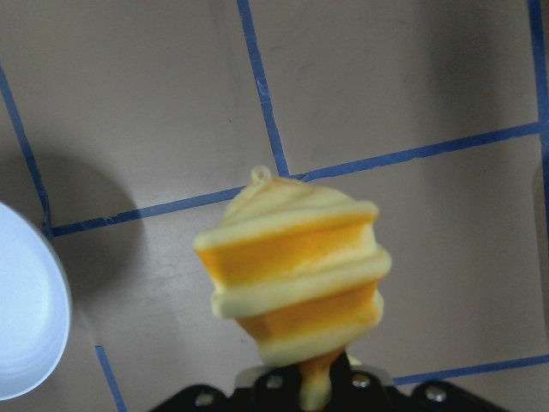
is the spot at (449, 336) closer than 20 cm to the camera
No.
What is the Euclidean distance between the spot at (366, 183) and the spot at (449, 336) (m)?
0.186 m.
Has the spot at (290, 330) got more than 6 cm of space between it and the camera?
Yes.
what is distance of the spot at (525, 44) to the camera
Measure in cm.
33.7 cm.
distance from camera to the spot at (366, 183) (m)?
0.376 m.
